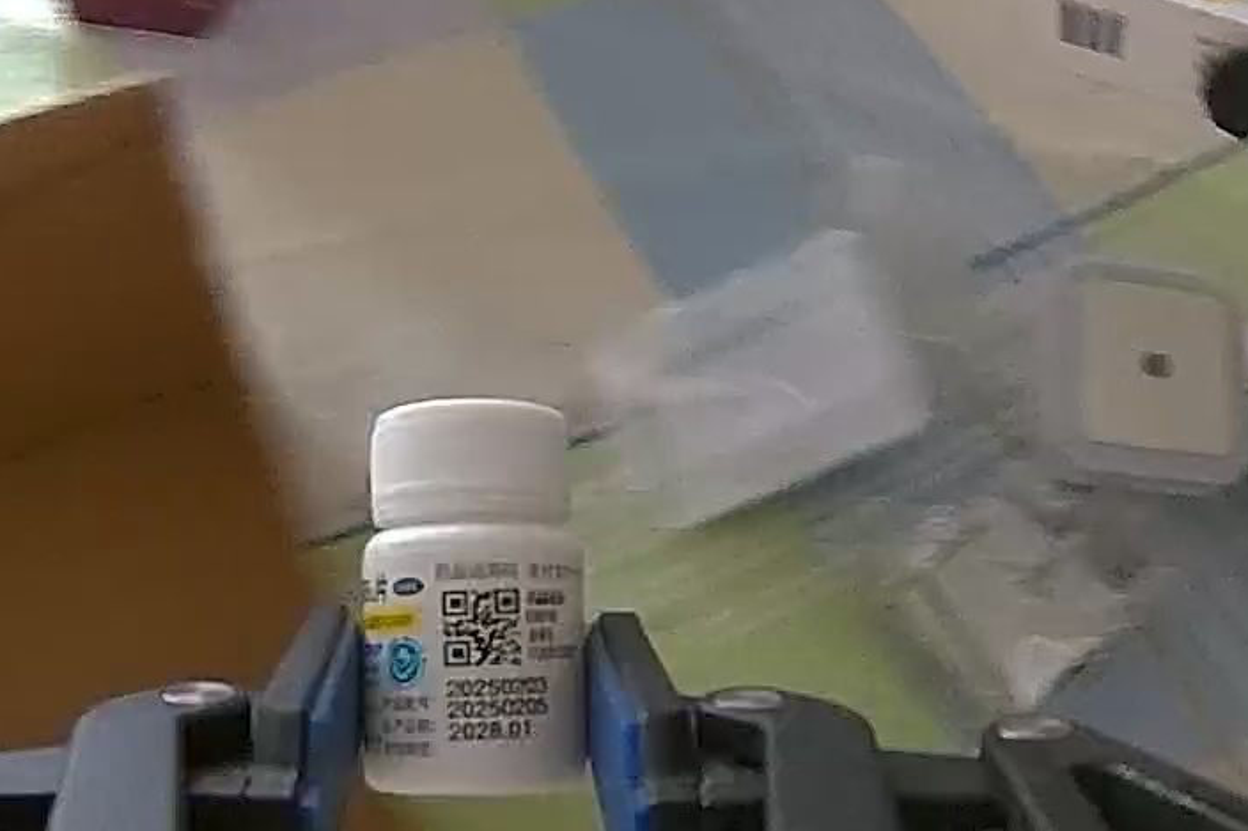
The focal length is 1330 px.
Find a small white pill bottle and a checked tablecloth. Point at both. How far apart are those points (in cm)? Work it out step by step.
Small white pill bottle: pixel (468, 590), depth ≈ 14.4 cm
Checked tablecloth: pixel (686, 112), depth ≈ 46.0 cm
Gap in the image plane ≈ 12.8 cm
Depth gap = 46.0 - 14.4 = 31.6 cm
Total distance = √(gap in the image plane² + depth gap²) = √(12.8² + 31.6²) = 34.1 cm
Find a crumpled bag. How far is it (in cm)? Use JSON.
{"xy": [1014, 590], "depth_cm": 34.1}
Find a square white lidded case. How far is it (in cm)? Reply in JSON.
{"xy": [1156, 387], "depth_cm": 32.9}
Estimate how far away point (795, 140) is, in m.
0.45
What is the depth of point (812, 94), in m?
0.46
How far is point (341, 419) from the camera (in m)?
0.39
